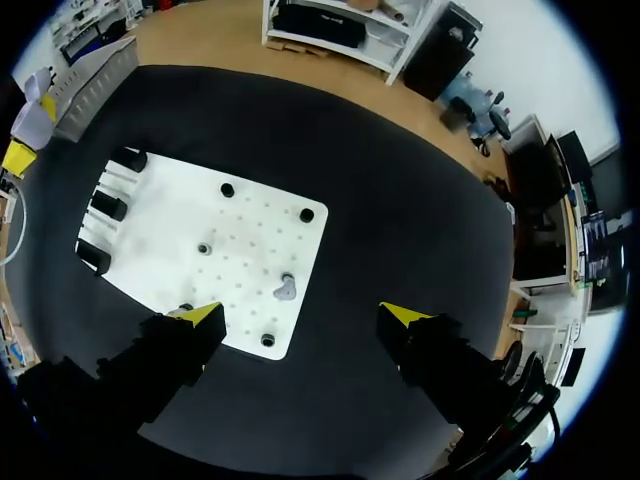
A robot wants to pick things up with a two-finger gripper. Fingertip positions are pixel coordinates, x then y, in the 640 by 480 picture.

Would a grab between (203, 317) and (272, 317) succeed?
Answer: No

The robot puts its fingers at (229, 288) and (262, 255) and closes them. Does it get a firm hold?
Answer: No

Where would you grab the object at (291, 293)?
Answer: [[265, 303], [300, 271]]

